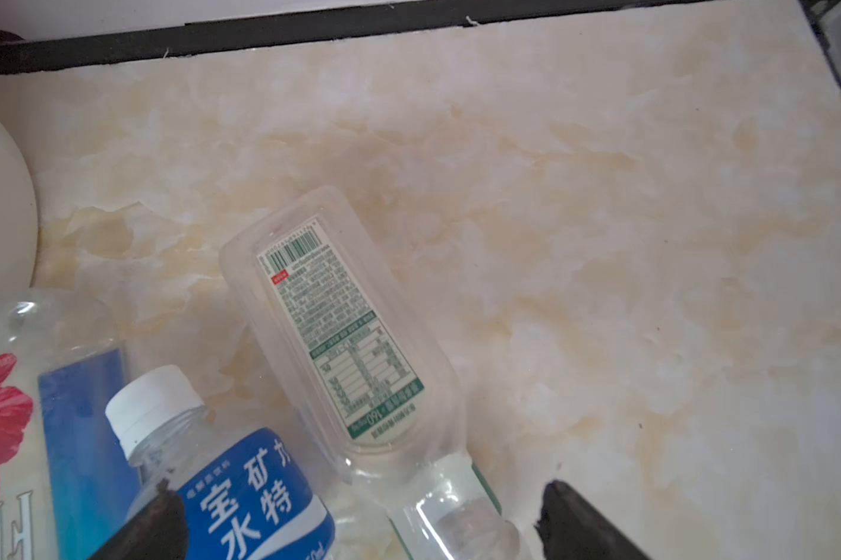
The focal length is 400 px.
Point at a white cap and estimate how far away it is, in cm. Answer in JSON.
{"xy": [158, 396], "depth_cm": 15.1}
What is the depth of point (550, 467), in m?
0.185
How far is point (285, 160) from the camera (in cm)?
22.3
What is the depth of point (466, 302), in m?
0.204
